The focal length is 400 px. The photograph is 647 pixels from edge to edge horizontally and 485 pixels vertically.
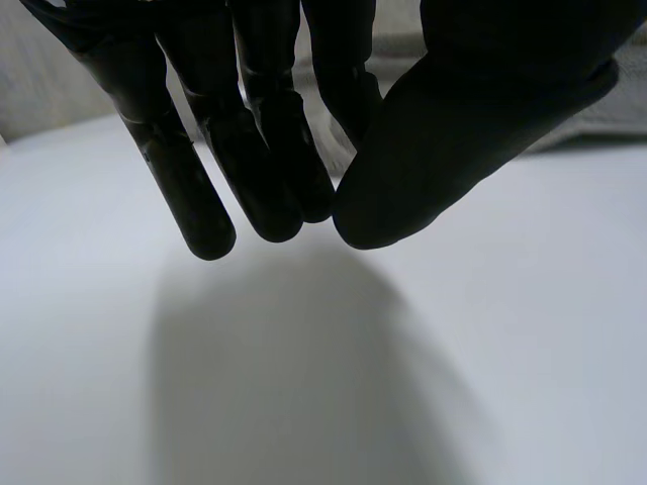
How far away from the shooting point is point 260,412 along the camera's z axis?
19.7cm

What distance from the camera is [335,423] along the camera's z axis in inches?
7.47

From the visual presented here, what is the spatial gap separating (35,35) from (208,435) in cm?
65.5

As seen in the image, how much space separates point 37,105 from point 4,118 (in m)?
0.054

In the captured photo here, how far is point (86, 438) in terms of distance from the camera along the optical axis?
0.643 feet

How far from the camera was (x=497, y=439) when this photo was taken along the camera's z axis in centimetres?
17.7

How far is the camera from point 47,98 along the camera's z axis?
610mm

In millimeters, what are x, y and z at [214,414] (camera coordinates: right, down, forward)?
(-55, 85, 199)

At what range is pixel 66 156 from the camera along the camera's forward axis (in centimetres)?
50.4

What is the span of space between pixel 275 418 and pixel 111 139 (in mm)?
478

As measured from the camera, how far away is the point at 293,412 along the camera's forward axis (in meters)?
0.196

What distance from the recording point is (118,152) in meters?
0.476

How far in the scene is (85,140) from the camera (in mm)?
545

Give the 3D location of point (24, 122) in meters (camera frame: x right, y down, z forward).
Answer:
(-0.472, -0.194, 0.619)

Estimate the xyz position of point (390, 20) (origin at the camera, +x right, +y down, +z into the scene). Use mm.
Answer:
(113, -384, 671)
